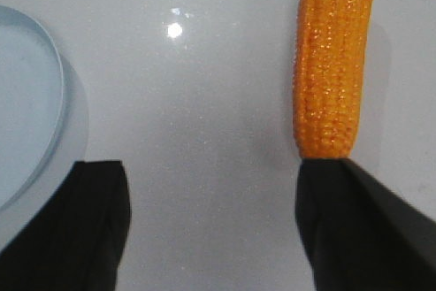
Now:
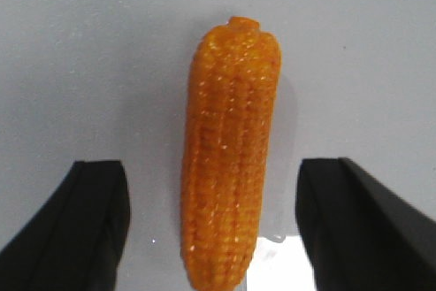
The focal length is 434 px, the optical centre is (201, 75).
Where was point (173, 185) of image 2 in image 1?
[286, 100]
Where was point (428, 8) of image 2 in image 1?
out of view
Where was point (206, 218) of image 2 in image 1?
[315, 95]
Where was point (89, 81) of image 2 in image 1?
[221, 29]
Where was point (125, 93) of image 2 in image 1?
[247, 36]
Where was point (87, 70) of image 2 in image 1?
[219, 21]
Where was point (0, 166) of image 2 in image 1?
[155, 86]
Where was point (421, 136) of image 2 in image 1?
out of view
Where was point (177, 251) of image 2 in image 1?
[290, 150]
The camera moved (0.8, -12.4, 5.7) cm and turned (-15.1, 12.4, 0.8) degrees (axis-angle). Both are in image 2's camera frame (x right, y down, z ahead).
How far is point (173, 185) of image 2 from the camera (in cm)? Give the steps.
Match in image 1: (286, 100)
Lens distortion: small
With the camera's turn undone = (286, 100) rotated by (15.1, -12.4, -0.8) degrees = (191, -16)
Disparity in y = -16 - 185 = -201 px
Pixels from centre = -16 - 75 = -91 px
Depth = (focal length · move down - pixels from centre · move ahead) / disparity = (434 · (-12.4) - (-91) · 5.7) / (-201) = (-5381.6 - (-518.7)) / (-201) = -4862.9 / (-201) = 24.2 cm
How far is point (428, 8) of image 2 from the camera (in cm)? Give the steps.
Match in image 1: out of view, so can't triangulate
Depth ≈ 25.8 cm
